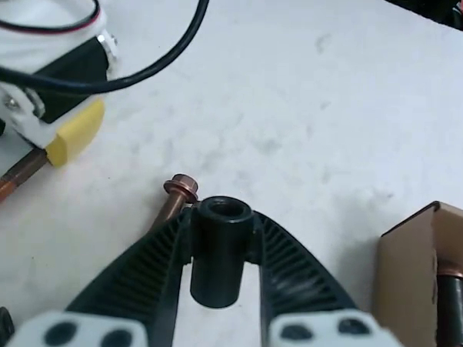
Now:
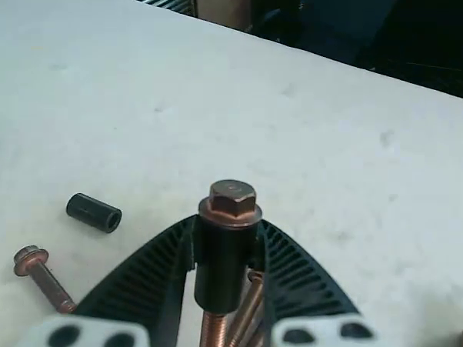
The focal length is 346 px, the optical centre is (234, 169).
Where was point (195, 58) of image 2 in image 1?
out of view
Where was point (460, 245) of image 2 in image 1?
[385, 154]
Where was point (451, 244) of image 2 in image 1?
[377, 152]
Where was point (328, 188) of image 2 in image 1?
[258, 95]
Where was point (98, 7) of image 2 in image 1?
out of view
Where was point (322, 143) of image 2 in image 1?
[254, 44]
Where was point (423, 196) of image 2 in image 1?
[354, 105]
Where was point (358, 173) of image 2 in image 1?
[290, 79]
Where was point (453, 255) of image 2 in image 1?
[377, 163]
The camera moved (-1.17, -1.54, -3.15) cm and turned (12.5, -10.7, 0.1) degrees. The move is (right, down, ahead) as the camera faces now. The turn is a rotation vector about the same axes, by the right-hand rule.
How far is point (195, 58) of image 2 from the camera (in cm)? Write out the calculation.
In image 1: out of view, so can't triangulate
Depth ≈ 43.5 cm
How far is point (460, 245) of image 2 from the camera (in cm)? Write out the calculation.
In image 1: (385, 154)
Lens distortion: small
Corrected for the turn = (385, 154) rotated by (-12.5, 10.7, -0.1) degrees = (473, 233)
Parallax in x = 473 - 460 = 13 px
Pixels from centre = 473 - 234 = 239 px
Depth = (focal length · move right - pixels from centre · move ahead) / parallax = (346 · (-1.17) - 239 · (-3.15)) / 13 = (-404.82 - (-752.85)) / 13 = 348.03 / 13 = 26.8 cm
